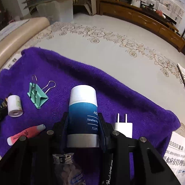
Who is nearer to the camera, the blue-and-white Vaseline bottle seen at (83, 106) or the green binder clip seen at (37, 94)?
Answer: blue-and-white Vaseline bottle
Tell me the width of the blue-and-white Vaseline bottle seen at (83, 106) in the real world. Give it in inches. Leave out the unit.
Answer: 1.4
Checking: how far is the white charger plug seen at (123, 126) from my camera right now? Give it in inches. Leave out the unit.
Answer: 4.1
